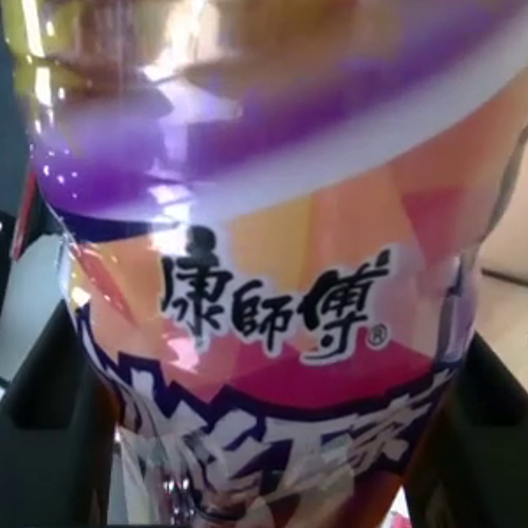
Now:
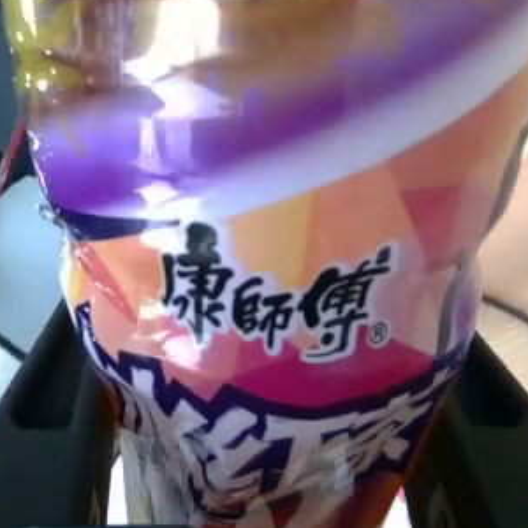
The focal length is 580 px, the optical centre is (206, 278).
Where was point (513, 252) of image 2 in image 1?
out of view
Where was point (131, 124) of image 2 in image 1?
moved
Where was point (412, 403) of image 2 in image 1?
on the gripper
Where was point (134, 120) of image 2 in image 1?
moved
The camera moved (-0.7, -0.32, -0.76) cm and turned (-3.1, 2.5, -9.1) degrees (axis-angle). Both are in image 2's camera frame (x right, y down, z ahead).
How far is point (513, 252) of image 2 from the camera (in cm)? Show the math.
In image 1: out of view, so can't triangulate
Depth ≈ 41.8 cm
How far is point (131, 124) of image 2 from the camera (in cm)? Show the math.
In image 1: it moved, so can't triangulate
Depth ≈ 6.0 cm
